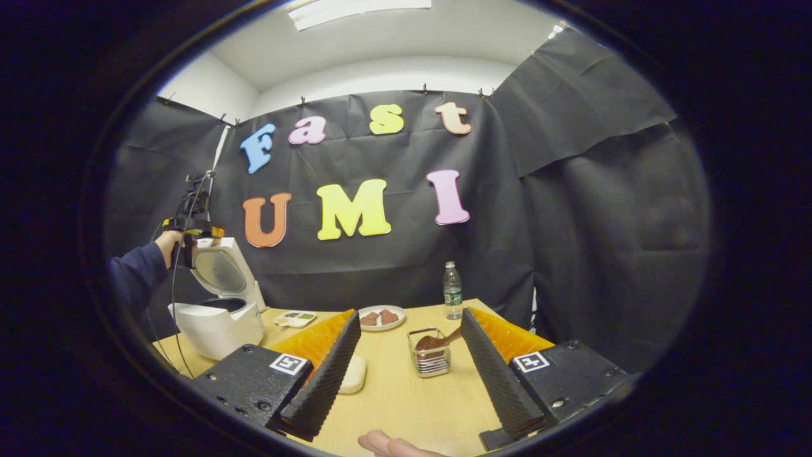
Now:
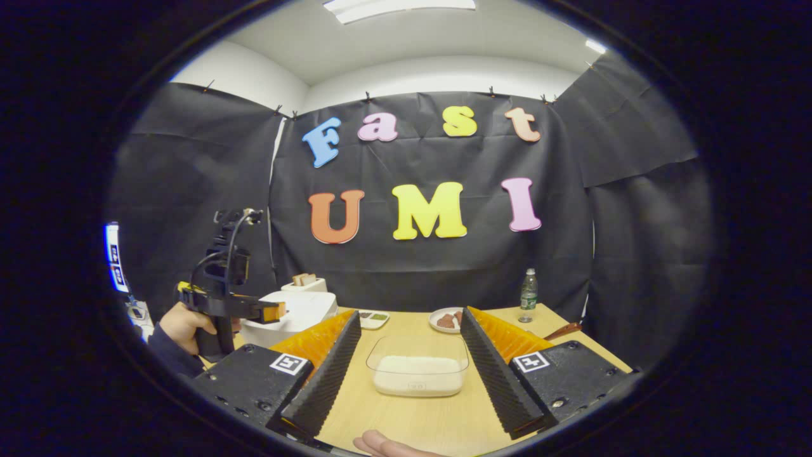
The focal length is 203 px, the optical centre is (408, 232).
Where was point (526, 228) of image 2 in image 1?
[453, 221]
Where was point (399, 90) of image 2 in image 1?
[336, 93]
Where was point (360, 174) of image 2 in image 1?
[288, 177]
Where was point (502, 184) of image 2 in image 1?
[427, 177]
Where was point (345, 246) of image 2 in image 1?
[274, 249]
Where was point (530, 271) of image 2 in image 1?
[449, 264]
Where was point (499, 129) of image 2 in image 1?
[427, 124]
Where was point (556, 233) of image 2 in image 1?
[490, 225]
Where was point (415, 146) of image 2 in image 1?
[341, 147]
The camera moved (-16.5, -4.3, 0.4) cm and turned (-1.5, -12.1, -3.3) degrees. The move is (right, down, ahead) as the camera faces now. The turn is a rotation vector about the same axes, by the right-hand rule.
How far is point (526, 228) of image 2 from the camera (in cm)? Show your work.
Same point in image 1: (453, 221)
Lens distortion: too large to triangulate
Depth ≈ 89.0 cm
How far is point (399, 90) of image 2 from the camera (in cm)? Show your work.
Same point in image 1: (336, 93)
Lens distortion: too large to triangulate
Depth ≈ 102.1 cm
